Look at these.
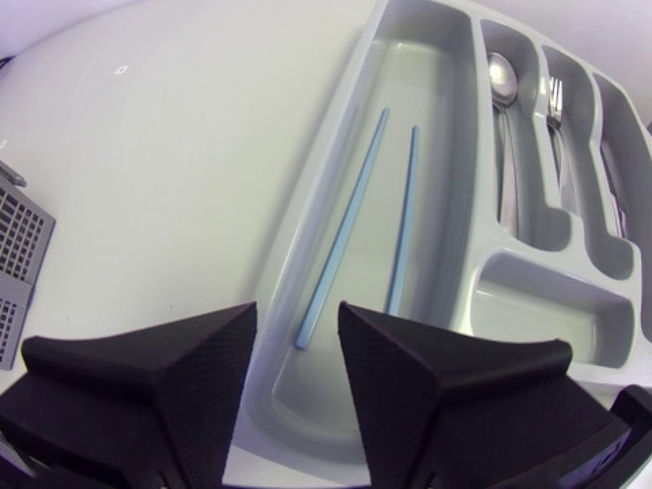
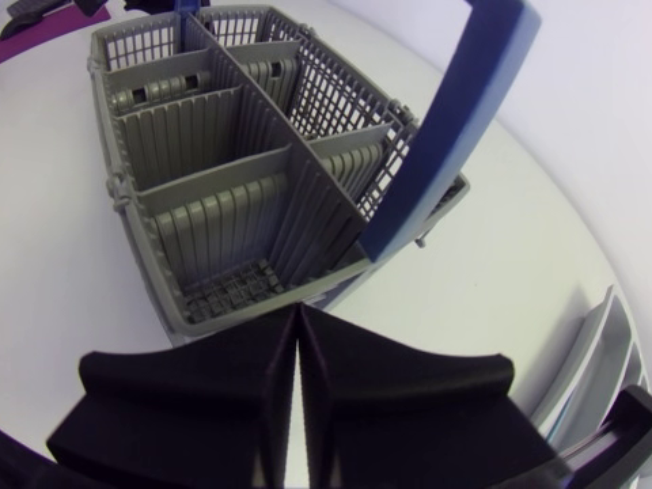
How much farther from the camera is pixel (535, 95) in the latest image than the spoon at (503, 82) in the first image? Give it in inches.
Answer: 8.9
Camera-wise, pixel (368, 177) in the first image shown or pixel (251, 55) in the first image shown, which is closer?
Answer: pixel (368, 177) in the first image shown
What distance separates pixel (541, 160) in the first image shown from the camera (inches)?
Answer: 6.9
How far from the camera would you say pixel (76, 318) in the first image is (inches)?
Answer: 6.2
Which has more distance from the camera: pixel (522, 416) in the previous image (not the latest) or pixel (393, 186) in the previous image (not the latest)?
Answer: pixel (393, 186) in the previous image (not the latest)
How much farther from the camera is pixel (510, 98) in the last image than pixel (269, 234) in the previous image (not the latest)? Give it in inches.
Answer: 12.0
